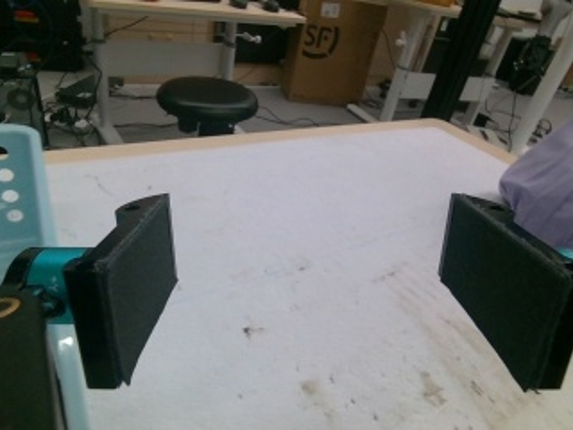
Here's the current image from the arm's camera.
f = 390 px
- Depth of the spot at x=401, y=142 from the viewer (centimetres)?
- 57.2 cm
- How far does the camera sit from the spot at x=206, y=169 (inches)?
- 15.9 in
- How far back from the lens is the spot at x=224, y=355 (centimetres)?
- 22.8 cm
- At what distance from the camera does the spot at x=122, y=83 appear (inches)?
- 91.6 in
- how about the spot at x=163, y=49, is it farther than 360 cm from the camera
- No
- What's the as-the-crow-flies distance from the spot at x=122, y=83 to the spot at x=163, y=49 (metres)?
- 0.745 m
